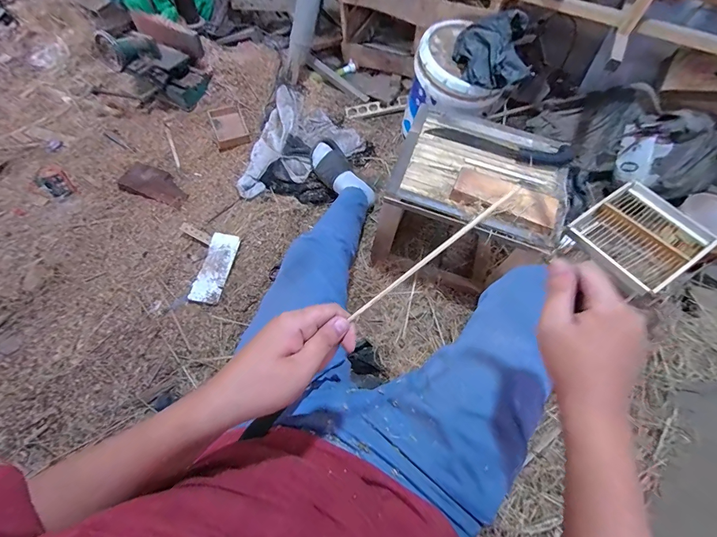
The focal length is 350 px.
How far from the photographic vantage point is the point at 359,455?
40.7 centimetres

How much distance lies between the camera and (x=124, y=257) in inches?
41.23

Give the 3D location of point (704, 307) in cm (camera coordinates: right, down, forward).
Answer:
(98.4, 11.1, 98.5)

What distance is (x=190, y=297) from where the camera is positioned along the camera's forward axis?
3.172 feet

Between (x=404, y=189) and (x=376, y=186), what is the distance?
0.423 m

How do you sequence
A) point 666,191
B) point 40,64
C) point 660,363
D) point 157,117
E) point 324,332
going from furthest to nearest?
1. point 40,64
2. point 157,117
3. point 666,191
4. point 660,363
5. point 324,332

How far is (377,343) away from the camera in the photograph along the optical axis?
3.072ft

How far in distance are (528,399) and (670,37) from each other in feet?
4.987

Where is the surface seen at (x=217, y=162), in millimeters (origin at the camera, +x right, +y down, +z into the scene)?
(-509, -380, 1246)

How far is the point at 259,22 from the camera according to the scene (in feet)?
5.126

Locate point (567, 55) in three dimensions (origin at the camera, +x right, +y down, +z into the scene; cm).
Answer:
(89.7, -91.7, 148.8)

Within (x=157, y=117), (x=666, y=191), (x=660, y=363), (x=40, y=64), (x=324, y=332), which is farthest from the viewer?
(x=40, y=64)

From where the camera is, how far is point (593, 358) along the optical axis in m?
0.297

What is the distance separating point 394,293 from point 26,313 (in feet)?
3.265

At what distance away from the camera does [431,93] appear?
1.101 m

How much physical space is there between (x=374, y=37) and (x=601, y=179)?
1188 millimetres

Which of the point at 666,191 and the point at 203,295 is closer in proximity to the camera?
the point at 203,295

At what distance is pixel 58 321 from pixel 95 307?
0.088m

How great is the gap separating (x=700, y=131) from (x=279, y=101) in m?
1.417

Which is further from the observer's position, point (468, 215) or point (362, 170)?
point (362, 170)

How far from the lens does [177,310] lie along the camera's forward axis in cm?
96.5

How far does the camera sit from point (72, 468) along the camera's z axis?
0.310 meters

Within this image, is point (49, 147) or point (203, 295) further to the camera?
point (49, 147)
